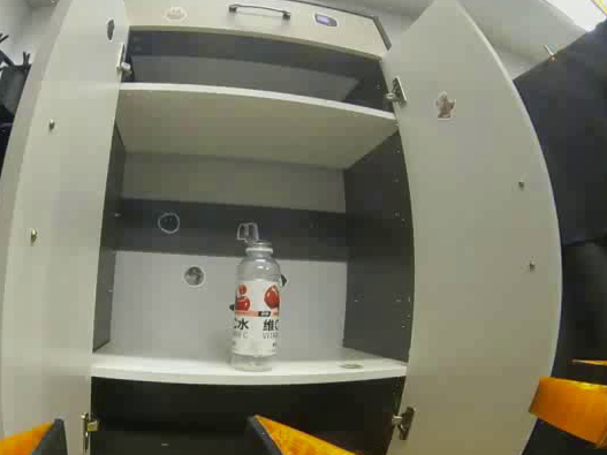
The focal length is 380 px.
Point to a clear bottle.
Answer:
(256,306)

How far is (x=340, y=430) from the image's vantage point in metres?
0.630

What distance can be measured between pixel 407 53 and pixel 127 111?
0.474 metres

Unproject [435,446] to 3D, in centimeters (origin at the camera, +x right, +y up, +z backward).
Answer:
(20.9, -30.0, -38.7)

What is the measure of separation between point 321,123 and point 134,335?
545 mm

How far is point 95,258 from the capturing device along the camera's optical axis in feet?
1.143

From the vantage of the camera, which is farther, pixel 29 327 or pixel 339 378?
pixel 339 378

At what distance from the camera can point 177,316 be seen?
63.4 cm

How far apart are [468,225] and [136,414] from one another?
25.95 inches

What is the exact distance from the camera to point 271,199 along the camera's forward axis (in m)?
0.743

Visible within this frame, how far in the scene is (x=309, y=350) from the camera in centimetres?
69.2

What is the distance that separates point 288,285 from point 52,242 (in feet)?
1.784

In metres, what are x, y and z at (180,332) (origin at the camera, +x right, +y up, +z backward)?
(-0.221, -0.222, -0.630)

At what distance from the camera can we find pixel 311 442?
117mm

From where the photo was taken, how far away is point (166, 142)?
63.7cm

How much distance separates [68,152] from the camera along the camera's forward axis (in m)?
0.242

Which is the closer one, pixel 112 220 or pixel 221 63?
pixel 112 220

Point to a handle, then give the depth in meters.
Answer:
(259, 12), 0.569 meters

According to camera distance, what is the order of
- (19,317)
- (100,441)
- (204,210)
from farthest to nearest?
(204,210), (100,441), (19,317)
